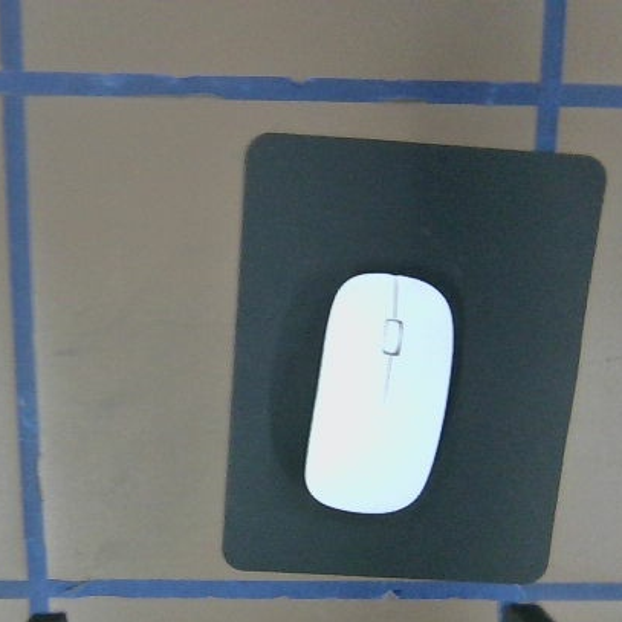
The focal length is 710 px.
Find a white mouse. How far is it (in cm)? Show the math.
Location: (385, 367)
Endpoints: (363, 512), (400, 275)
Size in pixels = sqrt((400 - 363)^2 + (512 - 275)^2) = 240 px
Actual size: about 11.2 cm
Depth = focal length * actual size / size in pixels = 710 * 11.2 / 240 = 33.1 cm
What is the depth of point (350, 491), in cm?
33.3
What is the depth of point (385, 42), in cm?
31.1
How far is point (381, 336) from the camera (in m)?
0.32
